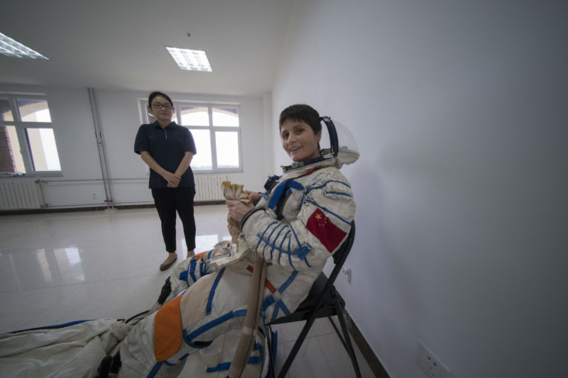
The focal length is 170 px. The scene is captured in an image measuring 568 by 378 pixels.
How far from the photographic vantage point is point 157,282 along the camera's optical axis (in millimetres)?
1572

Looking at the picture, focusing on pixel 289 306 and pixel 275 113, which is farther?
pixel 275 113

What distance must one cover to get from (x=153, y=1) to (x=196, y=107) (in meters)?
2.68

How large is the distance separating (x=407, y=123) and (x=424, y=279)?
0.57m

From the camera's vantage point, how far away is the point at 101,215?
12.4 feet

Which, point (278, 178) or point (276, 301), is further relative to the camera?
point (278, 178)

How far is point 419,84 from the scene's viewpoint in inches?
23.1

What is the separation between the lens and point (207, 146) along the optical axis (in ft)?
14.9

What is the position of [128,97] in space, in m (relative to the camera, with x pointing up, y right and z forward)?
(2.13, -3.61, 3.96)

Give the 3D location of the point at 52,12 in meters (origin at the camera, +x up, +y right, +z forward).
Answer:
(2.13, -2.79, 2.05)

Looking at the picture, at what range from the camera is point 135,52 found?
2678 mm

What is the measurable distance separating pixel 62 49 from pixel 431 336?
520 cm

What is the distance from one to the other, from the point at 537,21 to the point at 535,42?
0.04 m

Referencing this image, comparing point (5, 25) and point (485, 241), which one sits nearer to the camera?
point (485, 241)

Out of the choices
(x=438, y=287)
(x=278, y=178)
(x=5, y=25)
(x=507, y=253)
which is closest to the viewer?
(x=507, y=253)

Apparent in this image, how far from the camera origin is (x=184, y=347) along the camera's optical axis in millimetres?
650

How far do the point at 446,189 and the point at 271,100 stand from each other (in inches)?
169

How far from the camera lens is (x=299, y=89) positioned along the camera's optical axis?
185cm

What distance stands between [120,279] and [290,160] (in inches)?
84.8

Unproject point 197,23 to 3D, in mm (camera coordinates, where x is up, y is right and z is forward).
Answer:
(2123, -1107, 2186)

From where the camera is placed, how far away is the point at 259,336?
83cm

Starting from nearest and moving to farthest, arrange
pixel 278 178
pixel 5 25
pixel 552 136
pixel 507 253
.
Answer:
pixel 552 136 < pixel 507 253 < pixel 278 178 < pixel 5 25

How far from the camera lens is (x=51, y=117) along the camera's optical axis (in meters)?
3.92
